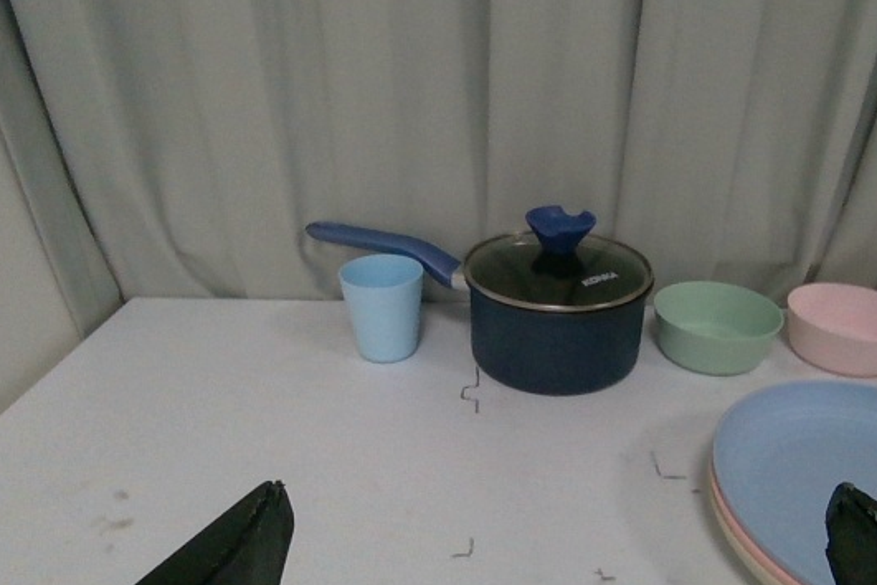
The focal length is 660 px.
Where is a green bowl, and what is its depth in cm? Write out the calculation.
Location: (714, 339)
Edge pixels: (658, 328), (780, 328)
Size in the image = 780 - 658 = 122 px
Actual size ≈ 10.9 cm
Distance = focal length · actual size / size in the image = 660 · 10.9 / 122 = 59.0 cm
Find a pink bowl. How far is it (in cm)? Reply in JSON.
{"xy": [851, 341], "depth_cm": 58.5}
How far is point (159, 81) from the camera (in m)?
0.589
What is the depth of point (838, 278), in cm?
68.3
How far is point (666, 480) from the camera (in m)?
0.486
